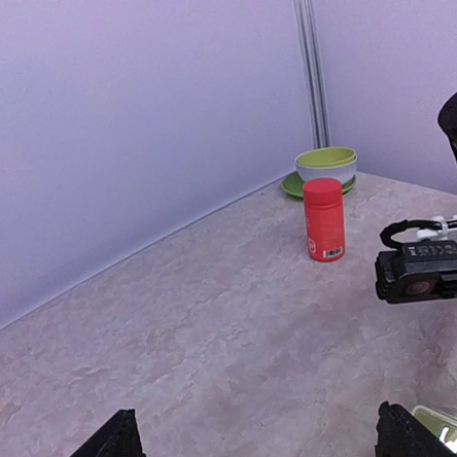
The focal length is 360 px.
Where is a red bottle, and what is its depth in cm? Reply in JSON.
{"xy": [322, 192], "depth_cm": 45.1}
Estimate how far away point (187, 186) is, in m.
0.693
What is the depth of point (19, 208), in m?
0.491
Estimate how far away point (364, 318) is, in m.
0.396
